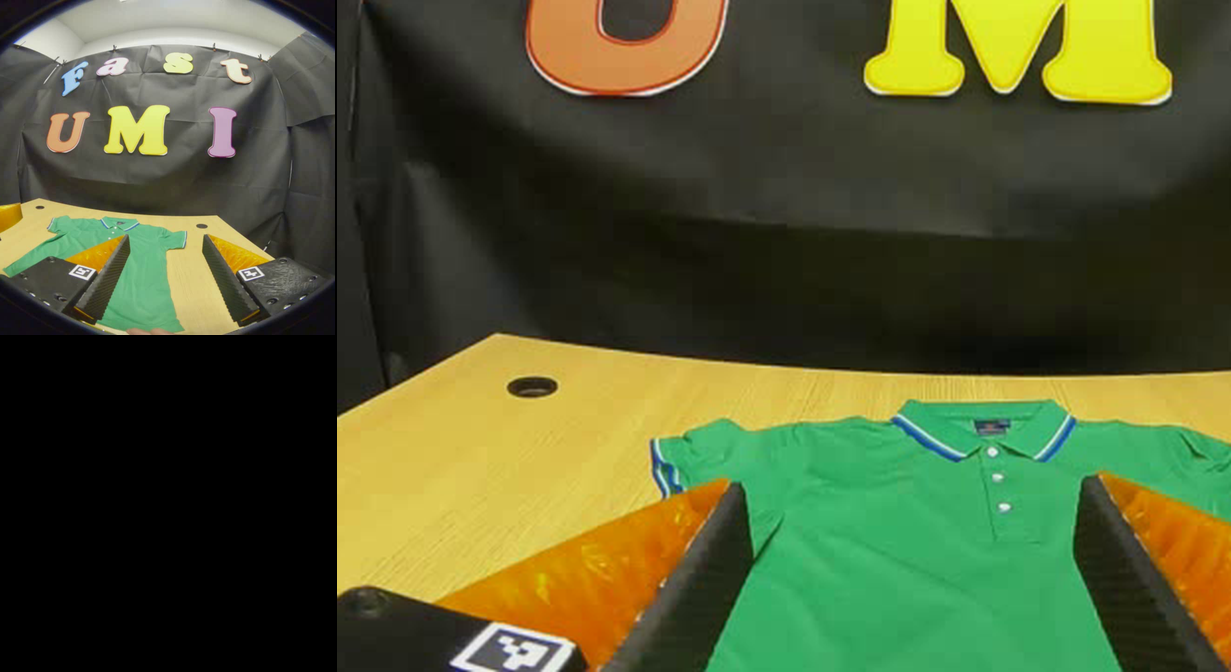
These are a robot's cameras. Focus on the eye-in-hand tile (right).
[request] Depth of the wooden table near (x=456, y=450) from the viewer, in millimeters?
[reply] 493 millimeters, roughly.
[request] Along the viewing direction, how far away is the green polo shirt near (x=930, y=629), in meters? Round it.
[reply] 0.32 meters from the camera.
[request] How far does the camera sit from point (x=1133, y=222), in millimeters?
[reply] Point (x=1133, y=222) sits about 554 millimeters away.
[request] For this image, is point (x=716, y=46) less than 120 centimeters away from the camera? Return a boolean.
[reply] true
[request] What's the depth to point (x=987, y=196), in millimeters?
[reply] The depth is 585 millimeters.
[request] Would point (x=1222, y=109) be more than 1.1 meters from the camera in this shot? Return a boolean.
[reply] false
